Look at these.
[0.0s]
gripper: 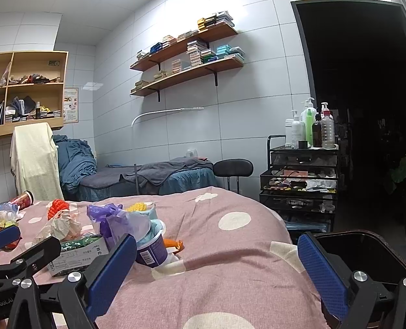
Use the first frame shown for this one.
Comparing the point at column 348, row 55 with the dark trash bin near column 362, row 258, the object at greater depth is the point at column 348, row 55.
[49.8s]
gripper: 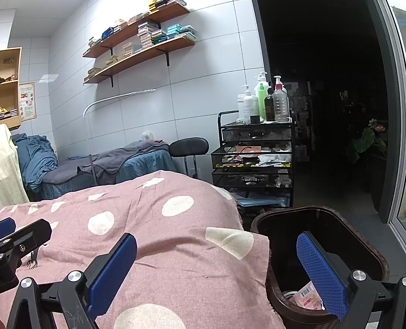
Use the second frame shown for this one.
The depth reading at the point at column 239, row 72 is 50.2 in.
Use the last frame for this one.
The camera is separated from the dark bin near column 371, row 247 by 9.3 in.
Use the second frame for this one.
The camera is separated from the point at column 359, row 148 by 60.5 in.
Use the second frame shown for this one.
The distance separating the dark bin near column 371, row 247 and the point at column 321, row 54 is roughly 111.8 in.
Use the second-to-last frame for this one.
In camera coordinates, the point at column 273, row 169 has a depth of 35.4 in.
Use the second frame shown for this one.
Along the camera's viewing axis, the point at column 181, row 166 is 63.0 in out.
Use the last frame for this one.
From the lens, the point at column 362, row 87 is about 76.8 in away.
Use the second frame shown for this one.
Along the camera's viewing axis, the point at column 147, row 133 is 67.4 in out.
